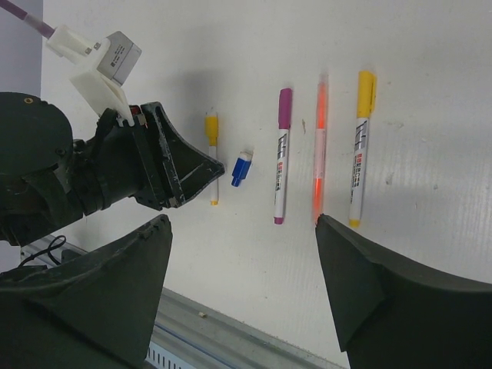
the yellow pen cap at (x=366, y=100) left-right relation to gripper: Right.
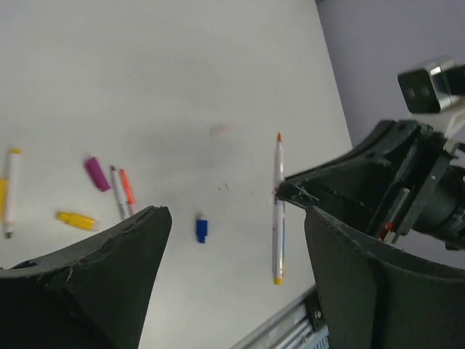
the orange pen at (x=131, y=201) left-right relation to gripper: Left.
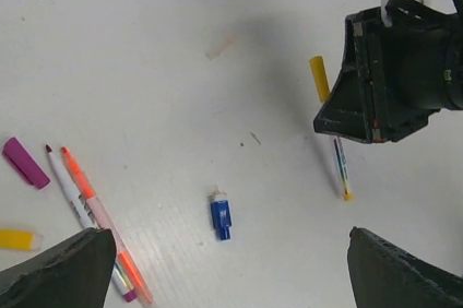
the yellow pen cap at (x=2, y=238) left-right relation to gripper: Left.
